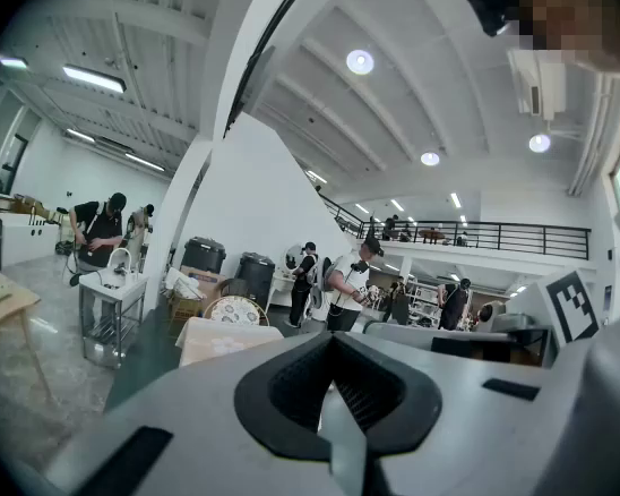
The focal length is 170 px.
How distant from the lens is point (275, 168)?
337.8 cm

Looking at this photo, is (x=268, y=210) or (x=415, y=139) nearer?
(x=268, y=210)

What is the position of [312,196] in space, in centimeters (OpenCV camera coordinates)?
(5.7, -121.6, 394.0)

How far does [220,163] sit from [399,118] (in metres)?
5.234

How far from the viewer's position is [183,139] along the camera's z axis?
6.692ft

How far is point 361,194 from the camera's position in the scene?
7.618 m

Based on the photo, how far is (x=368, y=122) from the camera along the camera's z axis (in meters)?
4.846

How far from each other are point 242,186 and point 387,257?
5293 millimetres

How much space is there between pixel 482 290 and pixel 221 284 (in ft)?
28.804

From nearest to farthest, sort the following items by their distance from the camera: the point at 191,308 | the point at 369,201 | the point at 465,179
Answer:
the point at 191,308
the point at 465,179
the point at 369,201

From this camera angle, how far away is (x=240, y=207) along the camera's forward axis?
3096 millimetres

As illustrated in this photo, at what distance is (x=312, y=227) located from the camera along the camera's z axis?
4.004 meters

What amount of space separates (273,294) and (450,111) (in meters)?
6.470

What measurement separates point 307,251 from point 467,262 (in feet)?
14.158

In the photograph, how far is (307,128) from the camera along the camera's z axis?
5886mm

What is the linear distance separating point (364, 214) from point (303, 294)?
7.225 m

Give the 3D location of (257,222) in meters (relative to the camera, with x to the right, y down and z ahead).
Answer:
(-1.035, -0.499, 3.300)

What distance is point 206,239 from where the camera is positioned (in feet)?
7.929

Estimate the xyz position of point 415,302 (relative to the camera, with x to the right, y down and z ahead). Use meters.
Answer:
(3.063, 1.618, 4.304)

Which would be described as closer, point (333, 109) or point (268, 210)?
point (268, 210)

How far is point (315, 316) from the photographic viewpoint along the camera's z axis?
371.2cm

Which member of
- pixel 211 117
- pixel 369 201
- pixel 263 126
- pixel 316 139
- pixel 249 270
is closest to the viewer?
pixel 211 117

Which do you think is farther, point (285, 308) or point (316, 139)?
point (316, 139)
